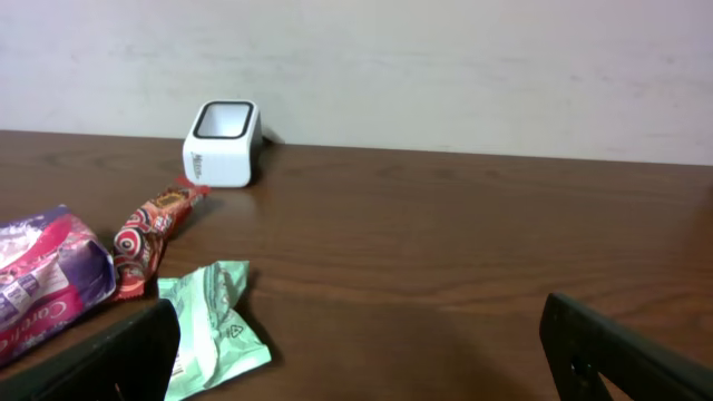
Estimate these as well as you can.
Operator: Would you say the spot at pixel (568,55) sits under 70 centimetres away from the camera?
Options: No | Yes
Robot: Yes
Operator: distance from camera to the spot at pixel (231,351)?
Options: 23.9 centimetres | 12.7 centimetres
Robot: 23.9 centimetres
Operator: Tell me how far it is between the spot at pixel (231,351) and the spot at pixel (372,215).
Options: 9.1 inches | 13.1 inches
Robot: 9.1 inches
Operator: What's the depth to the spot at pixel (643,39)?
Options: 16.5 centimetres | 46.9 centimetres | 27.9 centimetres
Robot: 46.9 centimetres
